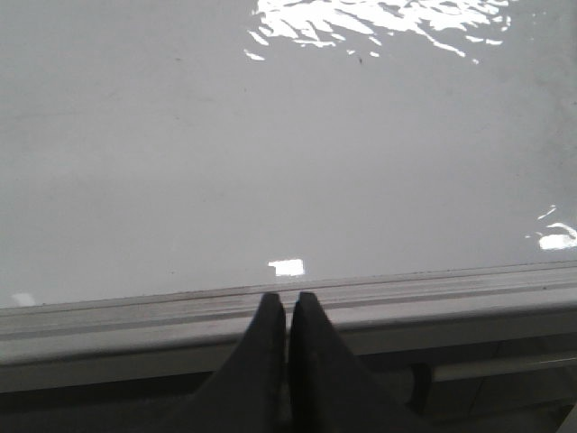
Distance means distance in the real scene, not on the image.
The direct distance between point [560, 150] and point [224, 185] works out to 15.6 cm.
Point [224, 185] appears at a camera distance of 18.4 cm.
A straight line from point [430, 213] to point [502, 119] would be 5.9 cm long.
